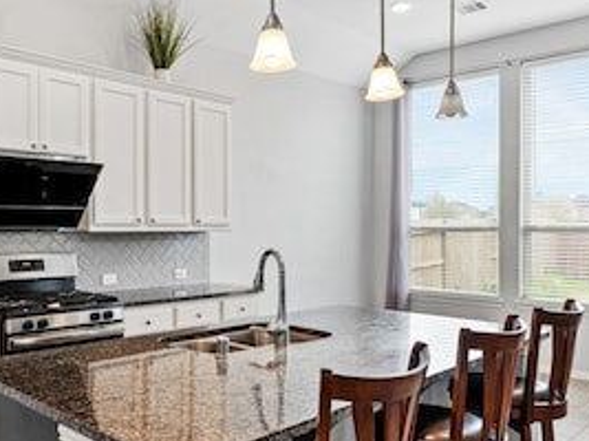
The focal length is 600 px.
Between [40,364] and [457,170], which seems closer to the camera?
[40,364]

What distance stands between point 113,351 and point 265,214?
3.65 m

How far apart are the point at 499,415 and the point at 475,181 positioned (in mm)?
4742

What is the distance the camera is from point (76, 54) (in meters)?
4.05

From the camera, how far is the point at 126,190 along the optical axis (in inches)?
159

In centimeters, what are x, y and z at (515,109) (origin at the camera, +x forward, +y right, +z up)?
(628, 205, 105)

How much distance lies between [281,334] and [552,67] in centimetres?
472

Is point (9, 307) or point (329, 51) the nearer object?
point (9, 307)

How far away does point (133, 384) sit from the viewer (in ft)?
5.68

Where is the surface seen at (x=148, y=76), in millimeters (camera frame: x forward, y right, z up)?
(4447, -1119, 1080)

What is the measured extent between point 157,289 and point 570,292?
387 centimetres

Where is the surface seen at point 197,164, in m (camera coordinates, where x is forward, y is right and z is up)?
(4.55, -0.77, 0.42)

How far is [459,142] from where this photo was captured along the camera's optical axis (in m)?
6.66

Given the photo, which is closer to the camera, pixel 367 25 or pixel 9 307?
pixel 9 307

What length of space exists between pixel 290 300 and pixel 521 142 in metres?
2.69

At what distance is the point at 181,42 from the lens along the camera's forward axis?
4.72 metres

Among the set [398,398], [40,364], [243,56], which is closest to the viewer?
[398,398]

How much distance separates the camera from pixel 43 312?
10.4ft

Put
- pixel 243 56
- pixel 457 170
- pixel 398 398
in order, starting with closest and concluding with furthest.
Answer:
pixel 398 398, pixel 243 56, pixel 457 170

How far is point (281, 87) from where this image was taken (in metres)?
5.97

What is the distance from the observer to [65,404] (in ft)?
4.85

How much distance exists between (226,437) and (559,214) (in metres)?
5.40

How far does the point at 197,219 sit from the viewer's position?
455cm
